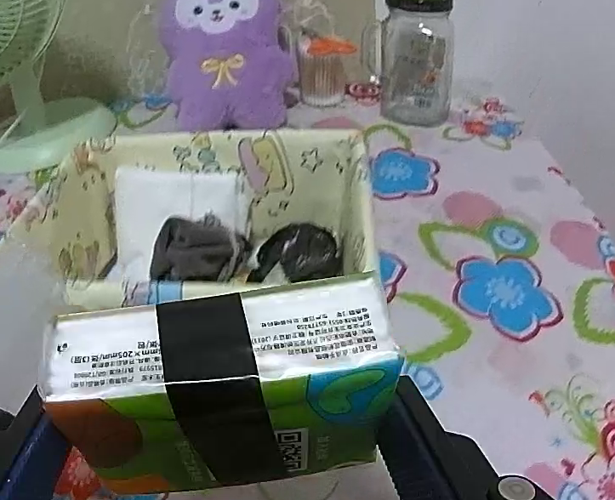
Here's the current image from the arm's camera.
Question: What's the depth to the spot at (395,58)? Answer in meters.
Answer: Approx. 0.524 m

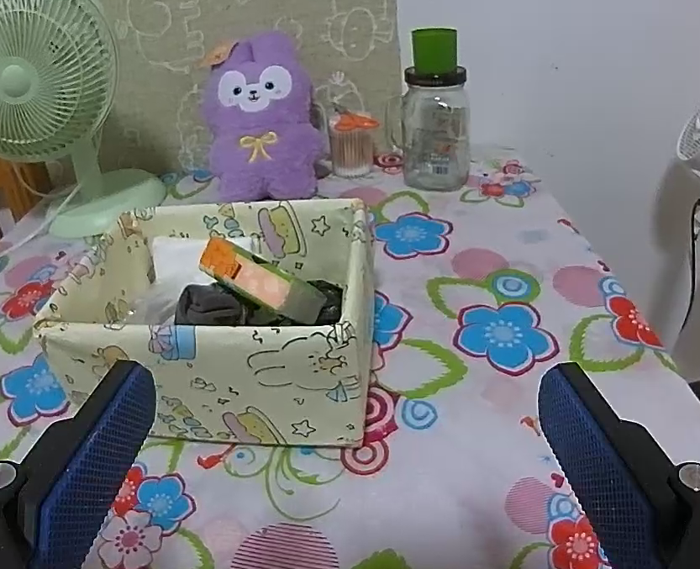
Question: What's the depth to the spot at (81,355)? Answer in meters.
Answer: Approx. 0.273 m

